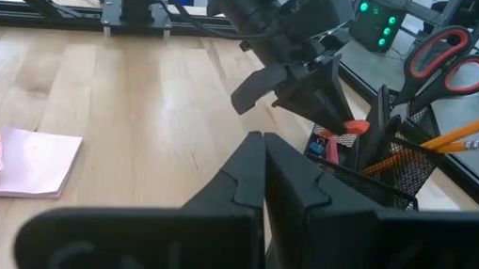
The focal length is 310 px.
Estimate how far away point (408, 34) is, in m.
3.349
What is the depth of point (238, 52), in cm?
59.2
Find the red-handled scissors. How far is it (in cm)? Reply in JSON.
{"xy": [446, 62], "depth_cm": 31.4}
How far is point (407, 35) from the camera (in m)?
3.409
